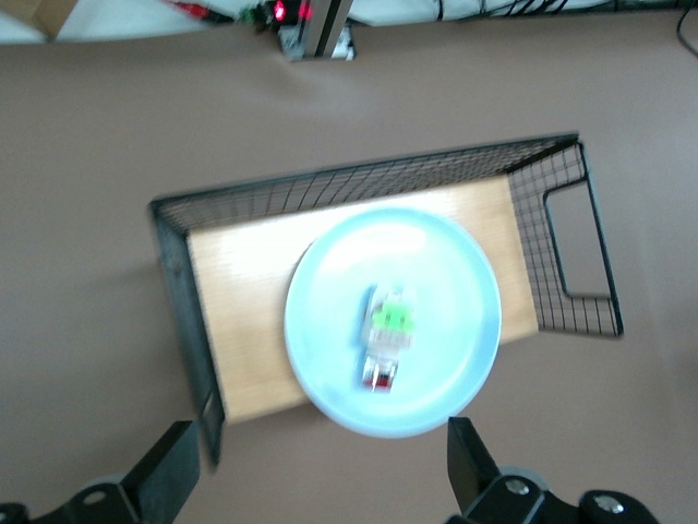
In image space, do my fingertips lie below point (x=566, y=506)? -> no
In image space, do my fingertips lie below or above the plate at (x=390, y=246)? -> below
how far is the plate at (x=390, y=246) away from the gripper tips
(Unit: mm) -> 217 mm
